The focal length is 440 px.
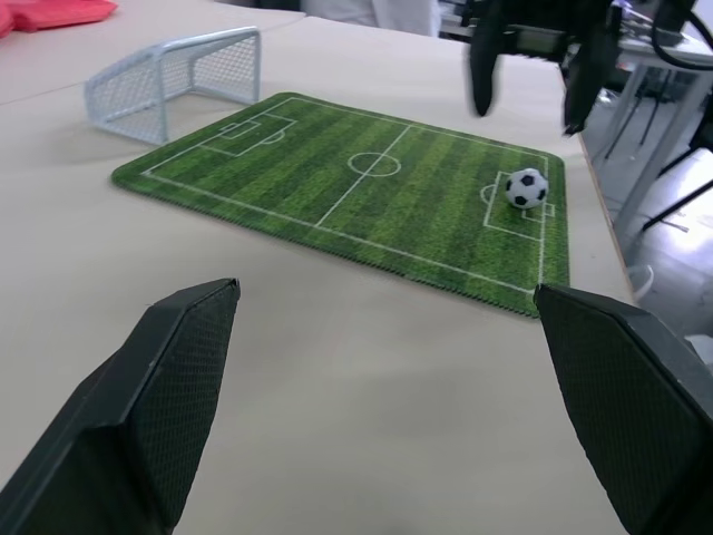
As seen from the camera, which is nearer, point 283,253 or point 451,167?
point 283,253

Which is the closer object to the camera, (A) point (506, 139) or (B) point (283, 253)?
(B) point (283, 253)

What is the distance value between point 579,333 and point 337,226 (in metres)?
0.15

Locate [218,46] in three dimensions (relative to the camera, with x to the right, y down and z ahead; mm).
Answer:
(-96, -156, 304)

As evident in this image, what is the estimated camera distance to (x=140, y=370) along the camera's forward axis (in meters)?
0.06

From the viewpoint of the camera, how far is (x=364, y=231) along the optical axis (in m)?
0.22

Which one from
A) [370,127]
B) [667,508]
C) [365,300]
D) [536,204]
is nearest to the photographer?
[667,508]

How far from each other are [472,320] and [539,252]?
7.0 cm

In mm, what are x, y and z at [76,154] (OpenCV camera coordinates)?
(-165, -68, 256)

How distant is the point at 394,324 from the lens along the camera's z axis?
173 mm

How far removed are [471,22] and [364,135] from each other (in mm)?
109

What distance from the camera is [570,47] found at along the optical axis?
235 millimetres

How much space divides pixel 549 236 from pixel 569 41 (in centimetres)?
10.6

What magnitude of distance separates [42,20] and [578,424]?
62.2cm

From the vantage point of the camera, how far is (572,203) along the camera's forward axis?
27.2 cm

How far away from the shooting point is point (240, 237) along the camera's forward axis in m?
0.21

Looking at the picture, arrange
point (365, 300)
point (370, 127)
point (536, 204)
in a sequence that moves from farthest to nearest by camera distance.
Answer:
1. point (370, 127)
2. point (536, 204)
3. point (365, 300)

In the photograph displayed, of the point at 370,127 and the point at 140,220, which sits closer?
the point at 140,220

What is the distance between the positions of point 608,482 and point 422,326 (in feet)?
0.34

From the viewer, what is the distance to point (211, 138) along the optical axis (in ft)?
0.94

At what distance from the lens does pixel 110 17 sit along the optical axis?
0.58 metres

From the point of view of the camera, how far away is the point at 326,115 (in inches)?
13.74

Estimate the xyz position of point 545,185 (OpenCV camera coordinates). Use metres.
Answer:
(0.108, -0.048, 0.250)
